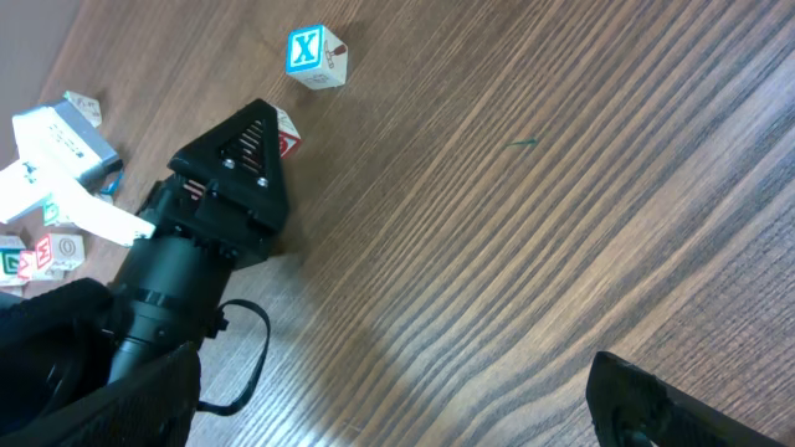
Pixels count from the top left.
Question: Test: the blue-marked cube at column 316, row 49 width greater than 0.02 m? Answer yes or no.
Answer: Yes.

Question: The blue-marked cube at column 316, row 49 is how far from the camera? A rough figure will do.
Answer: Roughly 26 cm.

